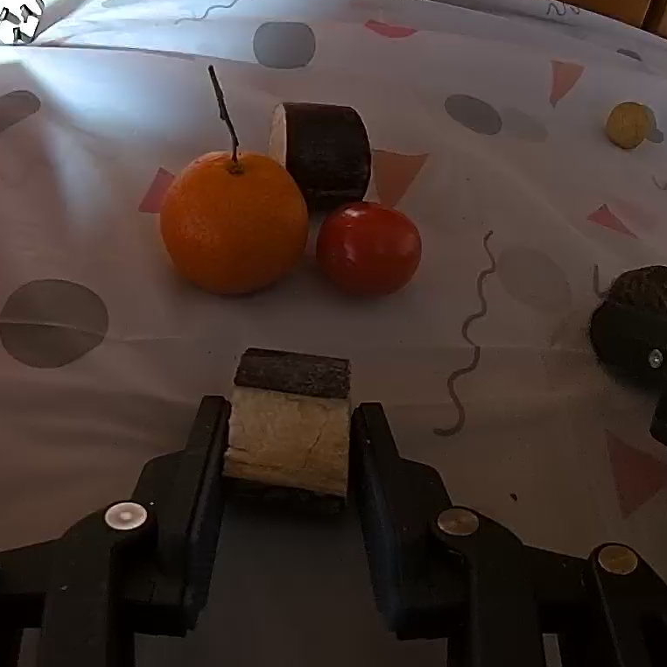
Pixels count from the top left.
[request] Which side of centre, left or right, is the only one the small orange fruit at [232, 220] is absent from?
[reply] Right
[request] Seen from behind a backlit sign showing this photo, does the tomato at [368, 247] appear to the left or right of the small orange fruit at [232, 220]?
[reply] Left
